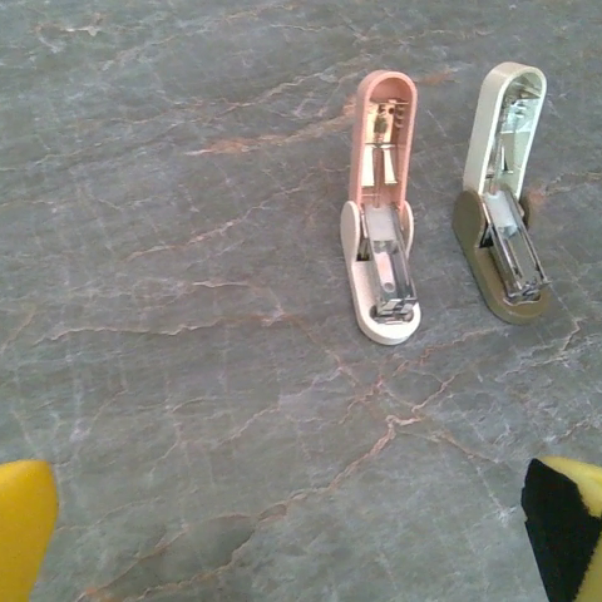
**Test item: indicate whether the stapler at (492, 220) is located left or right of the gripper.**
right

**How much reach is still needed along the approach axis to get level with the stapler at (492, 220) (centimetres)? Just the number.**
15.3

